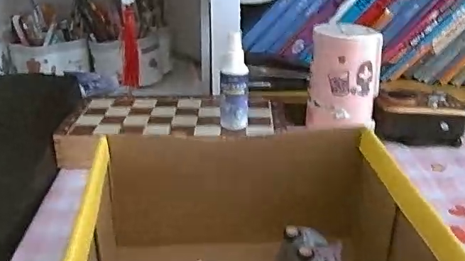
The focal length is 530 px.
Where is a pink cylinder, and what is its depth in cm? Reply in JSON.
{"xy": [342, 77], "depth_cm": 61.5}
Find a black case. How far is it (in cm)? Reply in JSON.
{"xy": [420, 116], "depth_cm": 68.7}
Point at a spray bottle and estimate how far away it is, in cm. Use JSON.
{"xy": [233, 84], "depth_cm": 60.7}
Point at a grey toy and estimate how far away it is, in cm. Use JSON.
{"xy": [307, 251], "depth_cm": 42.0}
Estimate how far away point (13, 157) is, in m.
0.597
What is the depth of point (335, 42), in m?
0.604
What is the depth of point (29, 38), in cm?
85.0
